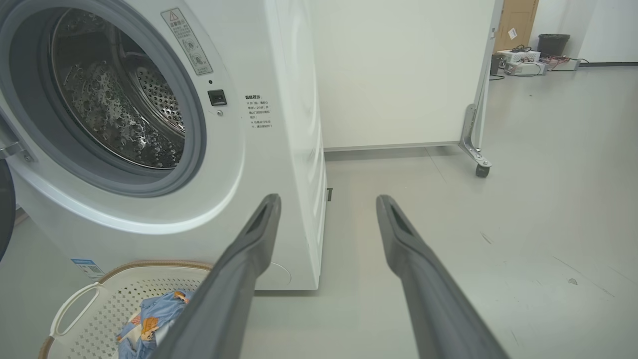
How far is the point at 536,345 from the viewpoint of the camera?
1.339 ft

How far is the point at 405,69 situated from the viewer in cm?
82.2

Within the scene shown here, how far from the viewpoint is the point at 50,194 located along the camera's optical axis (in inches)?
16.46

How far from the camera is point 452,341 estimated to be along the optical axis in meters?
0.052

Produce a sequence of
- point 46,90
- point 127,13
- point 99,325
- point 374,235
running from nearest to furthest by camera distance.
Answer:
point 127,13
point 46,90
point 99,325
point 374,235

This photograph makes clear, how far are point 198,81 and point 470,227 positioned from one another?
716 millimetres

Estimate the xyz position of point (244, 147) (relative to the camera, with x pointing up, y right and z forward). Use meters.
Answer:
(0.040, -0.098, 0.340)

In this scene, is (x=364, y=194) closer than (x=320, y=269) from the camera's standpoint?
No

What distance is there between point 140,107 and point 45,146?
0.873 feet

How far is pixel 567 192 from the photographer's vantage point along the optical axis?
2.392 ft

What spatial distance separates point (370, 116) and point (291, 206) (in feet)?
2.103

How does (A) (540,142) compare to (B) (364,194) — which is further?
(A) (540,142)

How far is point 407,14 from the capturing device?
28.95 inches

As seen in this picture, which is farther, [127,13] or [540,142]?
[540,142]

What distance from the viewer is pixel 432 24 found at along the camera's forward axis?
0.745 metres

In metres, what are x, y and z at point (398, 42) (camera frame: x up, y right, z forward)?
(0.427, 0.261, 0.779)

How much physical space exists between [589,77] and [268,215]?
2862 millimetres

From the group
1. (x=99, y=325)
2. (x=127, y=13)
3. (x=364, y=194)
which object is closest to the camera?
(x=127, y=13)

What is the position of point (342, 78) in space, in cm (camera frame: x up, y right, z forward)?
(34.0, 8.8, 85.5)

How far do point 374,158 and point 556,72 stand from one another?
7.191ft

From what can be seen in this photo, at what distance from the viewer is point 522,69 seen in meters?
2.017

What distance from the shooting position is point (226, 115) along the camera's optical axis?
0.334 meters

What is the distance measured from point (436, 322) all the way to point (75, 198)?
1.970 ft
